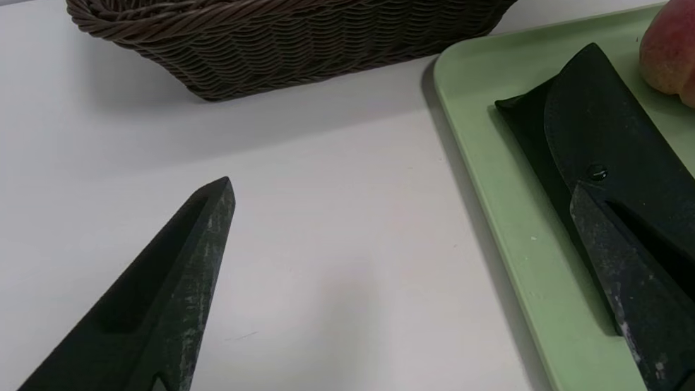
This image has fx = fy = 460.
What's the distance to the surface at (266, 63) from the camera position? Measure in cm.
Approximately 30.5 cm.

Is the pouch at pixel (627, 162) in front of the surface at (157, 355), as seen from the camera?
no

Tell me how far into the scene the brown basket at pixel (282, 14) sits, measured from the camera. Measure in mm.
250 mm from the camera.

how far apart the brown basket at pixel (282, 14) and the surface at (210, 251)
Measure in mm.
The distance is about 184 mm.

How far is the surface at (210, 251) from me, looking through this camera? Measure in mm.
The depth is 103 mm.

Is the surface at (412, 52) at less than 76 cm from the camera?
yes

